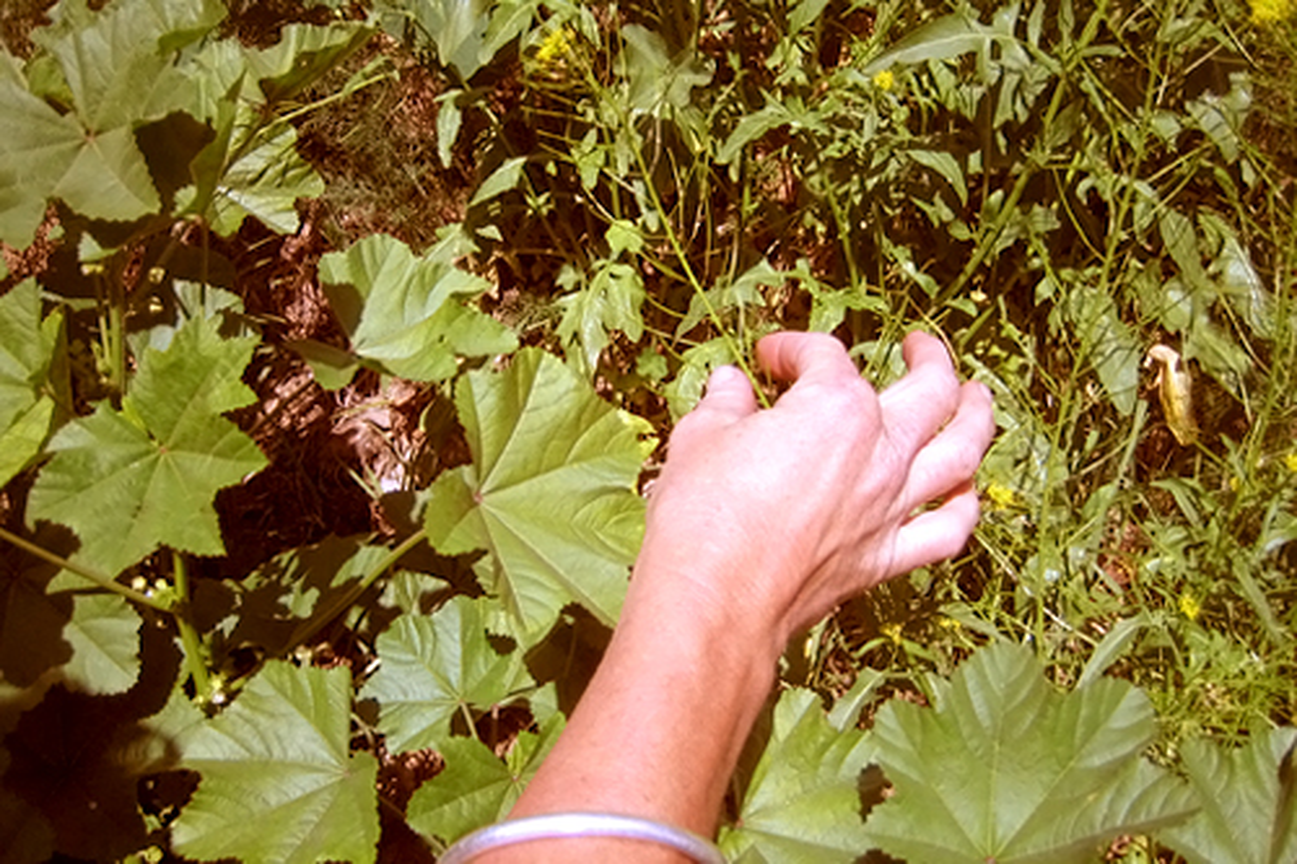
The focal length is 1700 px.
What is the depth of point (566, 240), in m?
0.802
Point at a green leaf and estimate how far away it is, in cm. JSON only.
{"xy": [543, 494], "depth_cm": 57.3}
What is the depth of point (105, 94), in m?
0.558
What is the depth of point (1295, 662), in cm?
67.1
